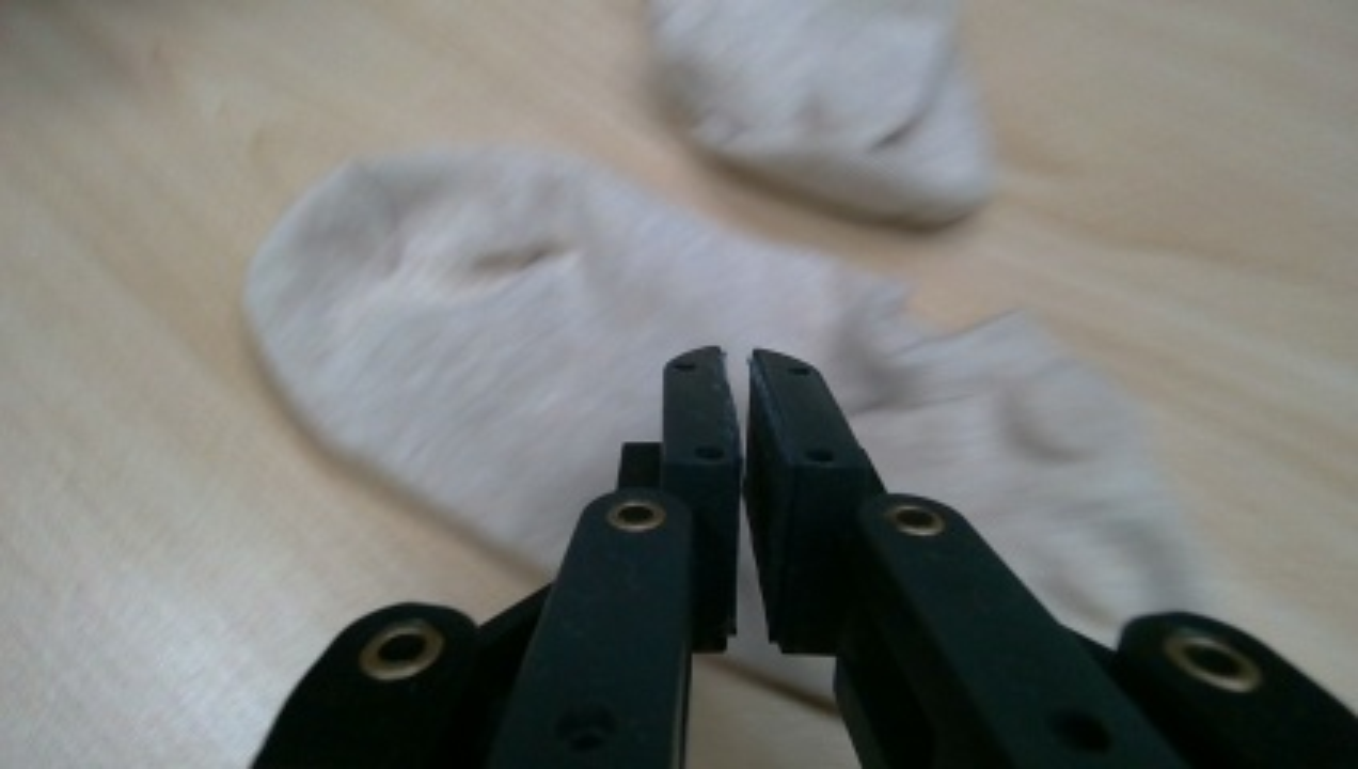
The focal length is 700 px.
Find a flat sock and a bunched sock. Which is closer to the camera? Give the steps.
Flat sock: at (482, 318), depth ≈ 14.0 cm
Bunched sock: at (818, 97), depth ≈ 16.3 cm
Depths: 14.0 < 16.3
Closer to the camera: flat sock
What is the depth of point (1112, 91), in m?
0.193
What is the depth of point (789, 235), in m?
0.160
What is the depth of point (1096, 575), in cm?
12.4
